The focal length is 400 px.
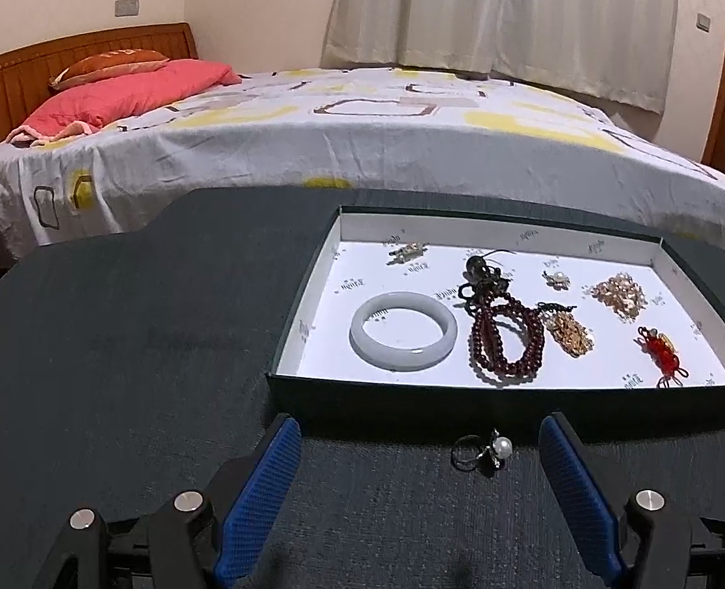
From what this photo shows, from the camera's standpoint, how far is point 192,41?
178.3cm

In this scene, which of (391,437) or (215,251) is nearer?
(391,437)

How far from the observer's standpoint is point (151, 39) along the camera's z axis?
1.502 meters

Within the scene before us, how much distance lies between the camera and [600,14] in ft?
4.136

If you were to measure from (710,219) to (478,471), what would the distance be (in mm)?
606

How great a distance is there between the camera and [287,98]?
0.883 m

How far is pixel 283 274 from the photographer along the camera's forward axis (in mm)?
331

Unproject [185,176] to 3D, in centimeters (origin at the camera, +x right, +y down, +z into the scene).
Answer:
(-30.8, -20.2, 62.2)

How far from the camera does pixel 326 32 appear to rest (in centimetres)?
170.1

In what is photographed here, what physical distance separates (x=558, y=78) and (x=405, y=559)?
194.9 cm

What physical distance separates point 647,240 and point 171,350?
43.5cm

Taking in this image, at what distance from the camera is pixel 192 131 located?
611 millimetres

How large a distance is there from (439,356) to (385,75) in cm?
149.0

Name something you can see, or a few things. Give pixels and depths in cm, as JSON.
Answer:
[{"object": "pink pillow", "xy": [128, 91], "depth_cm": 97.9}, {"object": "dark desk", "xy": [95, 354], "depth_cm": 25.0}, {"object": "big bed", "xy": [395, 153], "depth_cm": 54.9}]

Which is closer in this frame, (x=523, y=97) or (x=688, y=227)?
(x=688, y=227)

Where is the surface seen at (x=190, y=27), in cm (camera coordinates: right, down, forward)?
(-102.9, -150.2, 175.0)

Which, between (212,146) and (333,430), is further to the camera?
(212,146)

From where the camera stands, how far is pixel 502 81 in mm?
1599
